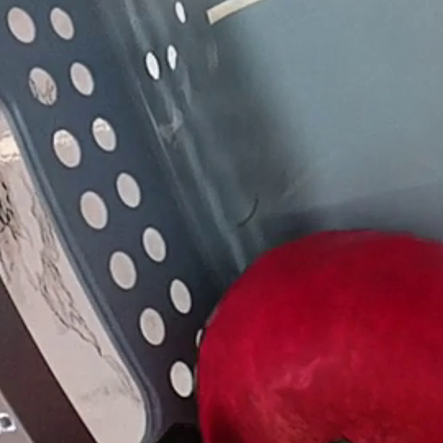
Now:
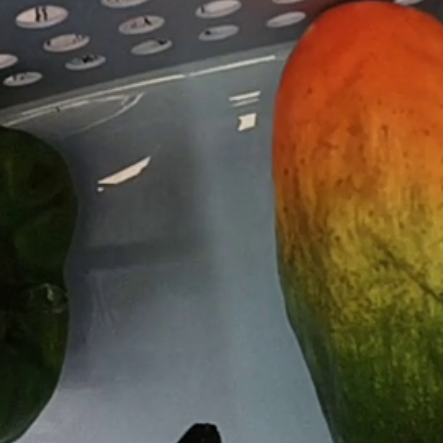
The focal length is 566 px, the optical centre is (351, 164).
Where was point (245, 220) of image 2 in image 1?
out of view
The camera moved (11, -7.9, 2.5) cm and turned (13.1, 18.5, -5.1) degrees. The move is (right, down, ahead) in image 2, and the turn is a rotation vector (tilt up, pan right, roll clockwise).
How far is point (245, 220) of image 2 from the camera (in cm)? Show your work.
Same point in image 1: out of view, so can't triangulate
Depth ≈ 13.8 cm
